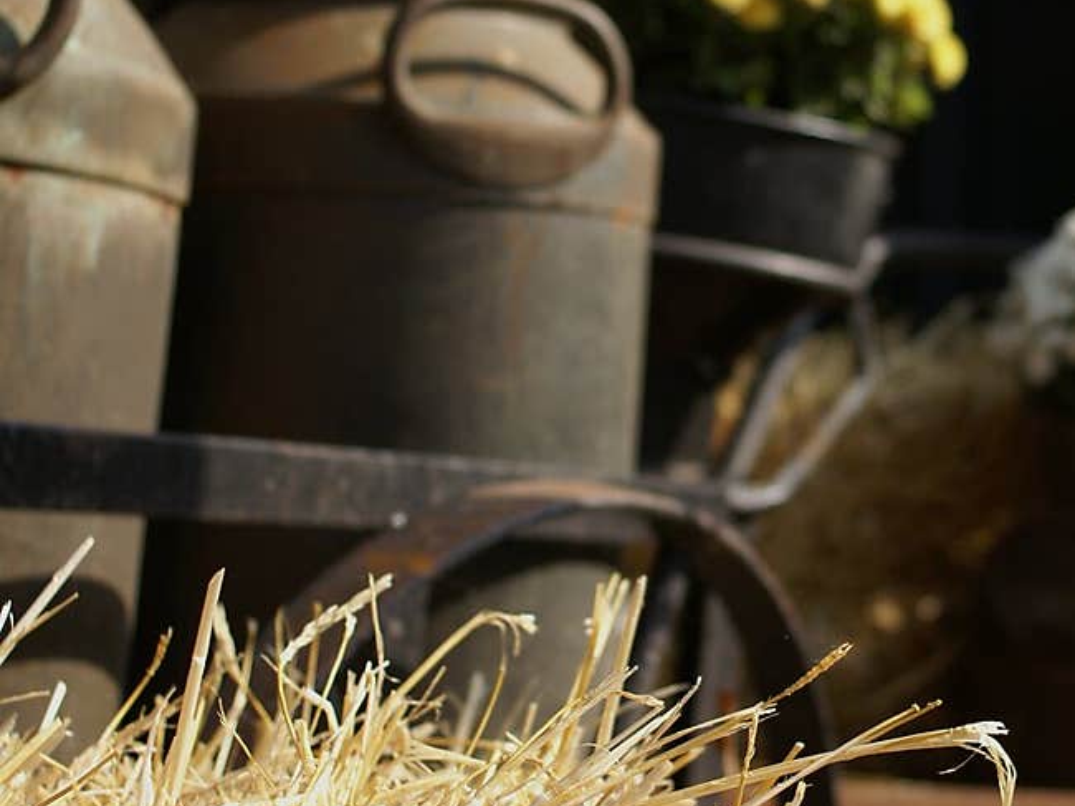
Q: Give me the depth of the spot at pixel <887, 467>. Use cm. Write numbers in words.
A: Three hundred seventeen centimetres
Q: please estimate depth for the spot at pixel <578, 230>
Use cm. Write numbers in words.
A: Two hundred seven centimetres
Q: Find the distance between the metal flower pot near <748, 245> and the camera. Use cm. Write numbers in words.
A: Two hundred thirty-seven centimetres
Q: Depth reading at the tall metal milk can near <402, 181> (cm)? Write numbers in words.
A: Two hundred one centimetres
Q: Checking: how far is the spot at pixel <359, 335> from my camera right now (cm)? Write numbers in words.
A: Two hundred two centimetres
